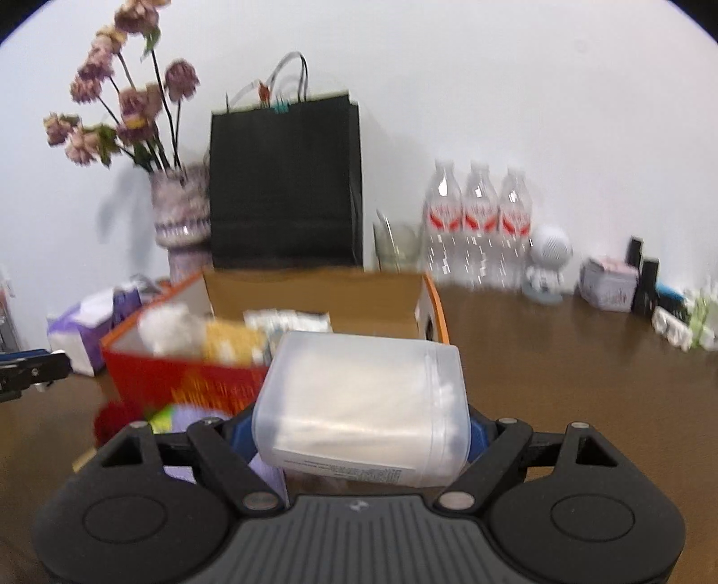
Any translucent plastic container in view? Reply YES or NO.
Answer:
YES.
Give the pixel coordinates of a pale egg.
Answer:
I can't tell, because I don't see any pale egg.
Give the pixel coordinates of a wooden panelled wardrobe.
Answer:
I don't see the wooden panelled wardrobe anywhere in the frame.
Quick check: how far is the surface at column 399, row 264 from the surface at column 509, row 523, in centimeters? Tell me briefly.
Answer:
54.1 cm or so.
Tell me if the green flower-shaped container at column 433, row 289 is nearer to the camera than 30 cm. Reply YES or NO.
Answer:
The camera can't see the green flower-shaped container from here.
